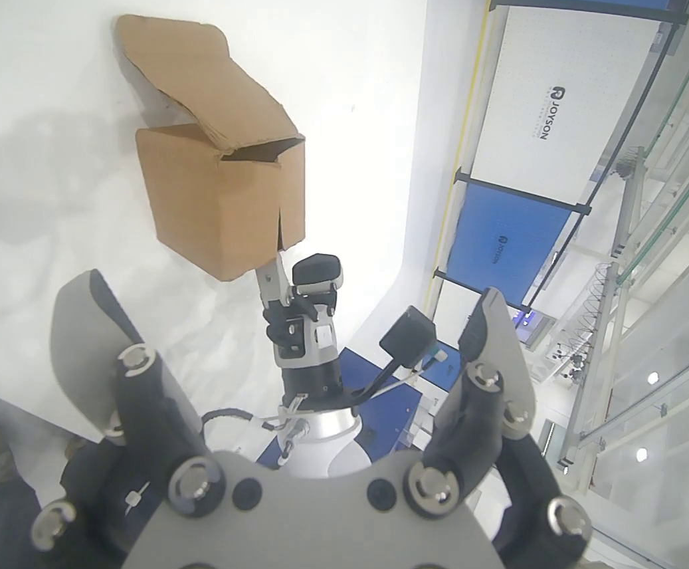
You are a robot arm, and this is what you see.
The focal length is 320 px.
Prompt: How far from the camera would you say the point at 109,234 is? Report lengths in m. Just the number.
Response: 0.20

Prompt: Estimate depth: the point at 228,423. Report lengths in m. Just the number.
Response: 0.43

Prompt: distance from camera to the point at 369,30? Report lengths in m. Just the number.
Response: 0.34

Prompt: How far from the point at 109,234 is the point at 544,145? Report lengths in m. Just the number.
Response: 3.15

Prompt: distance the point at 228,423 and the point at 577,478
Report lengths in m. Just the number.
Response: 6.99

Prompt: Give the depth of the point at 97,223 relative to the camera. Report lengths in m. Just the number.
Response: 0.19

